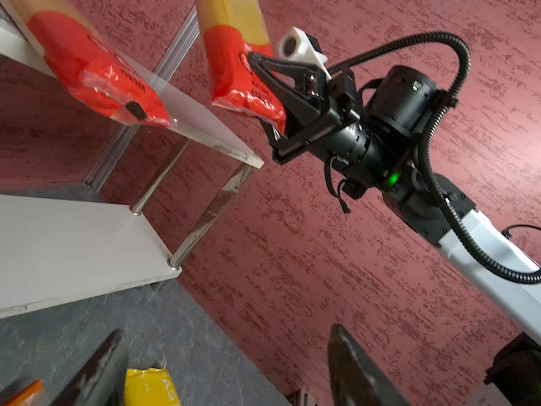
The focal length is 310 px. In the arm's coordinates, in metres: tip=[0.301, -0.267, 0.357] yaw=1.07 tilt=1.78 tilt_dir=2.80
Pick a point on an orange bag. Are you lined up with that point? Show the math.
Orange bag: at (226, 2)
Spot straight below the gripper: below the image
Error right in the image ≈ -0.089 m
Error up in the image ≈ 0.231 m
Image right, in the arm's axes = (cos(yaw), sin(yaw)) = (cos(1.07), sin(1.07)) = (0.480, 0.877)
Image up, in the arm's axes = (-sin(yaw), cos(yaw)) = (-0.877, 0.480)
Move = error right · image right + error up · image up = -0.089 · (0.480, 0.877) + 0.231 · (-0.877, 0.480) = (-0.245, 0.033) m
Goal = tip + move = (0.301, -0.267) + (-0.245, 0.033) = (0.056, -0.234) m
Distance to move = √((-0.245)² + 0.033²) = 0.247 m
Lined up (within 0.02 m)? 0.247 ≥ 0.02, so no
